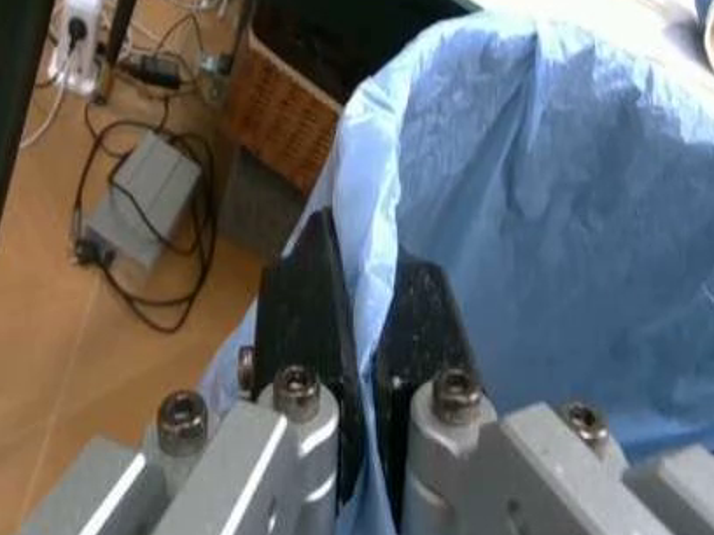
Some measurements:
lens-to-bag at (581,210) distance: 21.5 centimeters
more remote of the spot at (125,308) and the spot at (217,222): the spot at (217,222)
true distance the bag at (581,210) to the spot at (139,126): 114.4 centimeters
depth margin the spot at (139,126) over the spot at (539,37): 101.2 centimeters
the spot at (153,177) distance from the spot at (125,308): 22.6 centimeters
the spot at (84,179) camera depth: 105.0 centimeters
